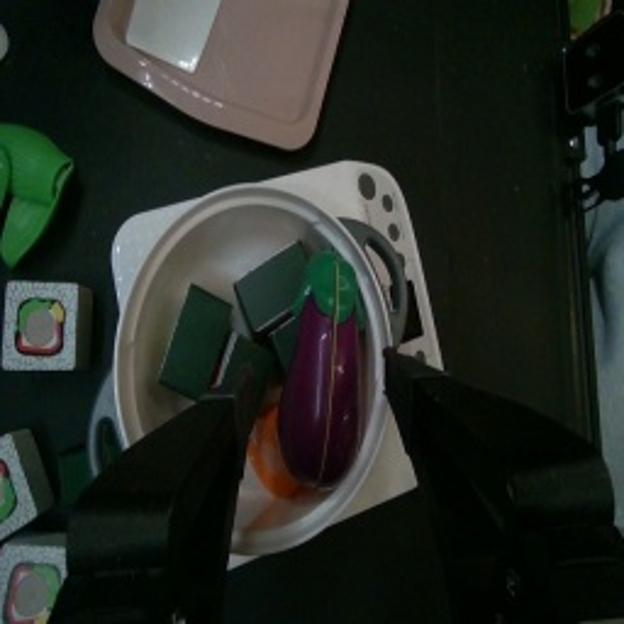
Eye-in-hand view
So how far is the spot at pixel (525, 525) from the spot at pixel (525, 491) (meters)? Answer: 0.005 meters
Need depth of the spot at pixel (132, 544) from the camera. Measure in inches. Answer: 2.7 inches
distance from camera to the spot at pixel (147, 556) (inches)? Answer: 2.7 inches
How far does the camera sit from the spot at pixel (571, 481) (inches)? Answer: 2.8 inches
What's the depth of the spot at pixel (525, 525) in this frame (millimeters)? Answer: 71 millimeters
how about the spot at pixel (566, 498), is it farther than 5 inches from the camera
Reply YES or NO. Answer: NO
